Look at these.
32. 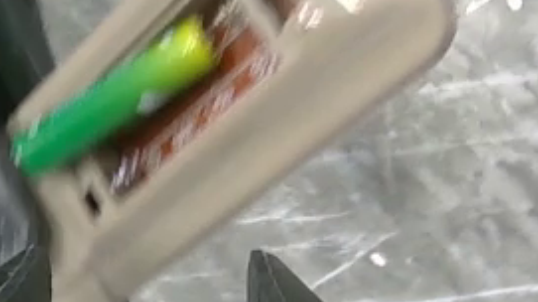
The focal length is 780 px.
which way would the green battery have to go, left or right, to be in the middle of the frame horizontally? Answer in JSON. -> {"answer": "right"}
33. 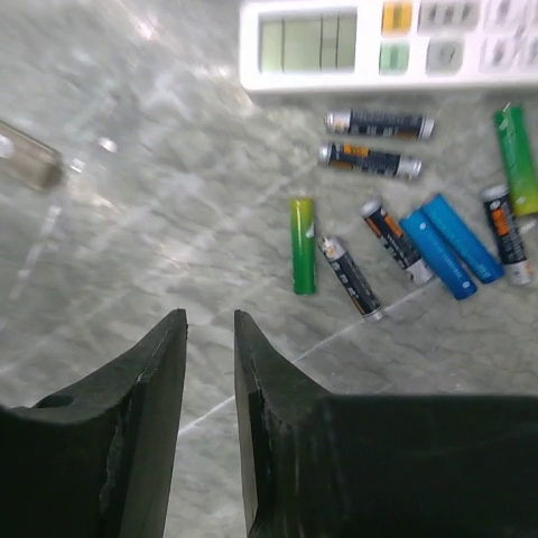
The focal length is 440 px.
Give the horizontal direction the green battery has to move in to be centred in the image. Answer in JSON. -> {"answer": "left"}
